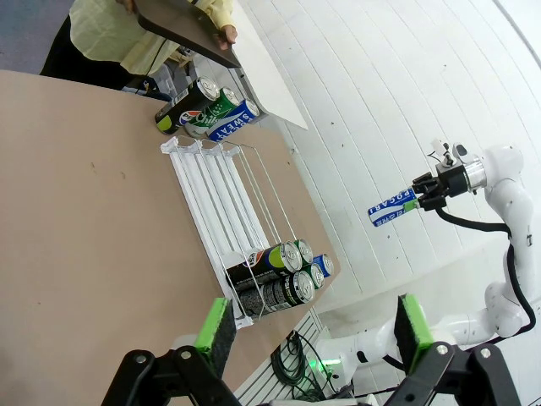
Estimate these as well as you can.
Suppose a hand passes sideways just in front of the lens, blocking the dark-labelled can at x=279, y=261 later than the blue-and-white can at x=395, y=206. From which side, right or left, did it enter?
right

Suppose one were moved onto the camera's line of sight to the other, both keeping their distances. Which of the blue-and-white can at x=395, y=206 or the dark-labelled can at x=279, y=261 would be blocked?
the blue-and-white can

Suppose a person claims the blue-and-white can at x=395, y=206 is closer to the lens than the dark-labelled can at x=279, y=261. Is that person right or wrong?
wrong

